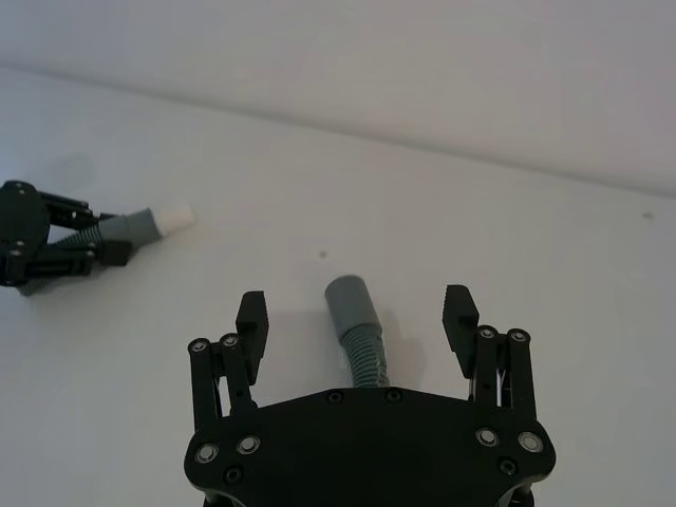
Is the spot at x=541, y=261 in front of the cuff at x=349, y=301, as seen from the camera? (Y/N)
N
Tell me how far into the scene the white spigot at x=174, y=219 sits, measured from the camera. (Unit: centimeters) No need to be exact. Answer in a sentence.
It's 33 cm away.
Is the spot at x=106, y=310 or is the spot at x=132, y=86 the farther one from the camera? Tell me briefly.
The spot at x=132, y=86, by depth.
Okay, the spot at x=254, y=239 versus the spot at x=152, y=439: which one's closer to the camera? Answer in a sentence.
The spot at x=152, y=439 is closer.
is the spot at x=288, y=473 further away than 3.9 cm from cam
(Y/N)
Y
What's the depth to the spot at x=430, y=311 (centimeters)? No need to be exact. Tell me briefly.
Maybe 29 cm.
